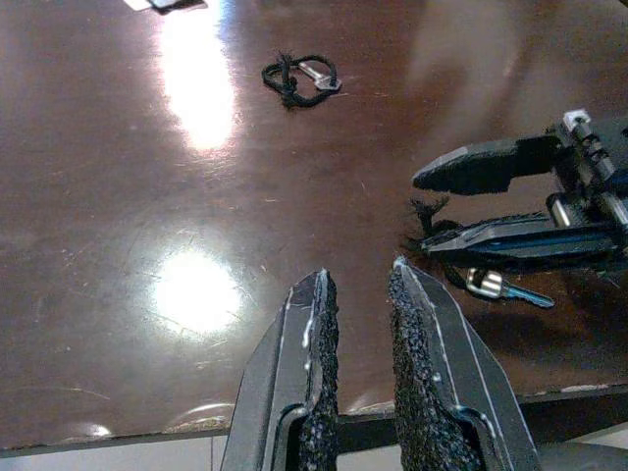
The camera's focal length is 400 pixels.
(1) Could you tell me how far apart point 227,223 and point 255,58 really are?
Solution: 0.179 m.
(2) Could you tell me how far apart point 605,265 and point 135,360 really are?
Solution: 0.227 m.
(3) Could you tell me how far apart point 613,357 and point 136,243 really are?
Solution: 0.266 m.
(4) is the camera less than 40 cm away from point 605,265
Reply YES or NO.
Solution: YES.
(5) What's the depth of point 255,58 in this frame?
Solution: 0.345 m.
